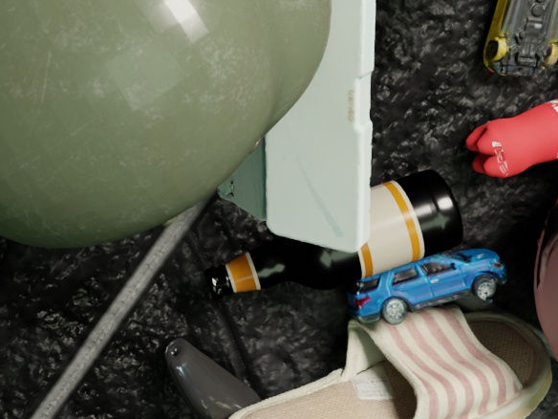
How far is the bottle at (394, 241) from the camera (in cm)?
62.9
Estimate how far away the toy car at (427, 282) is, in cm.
65.5
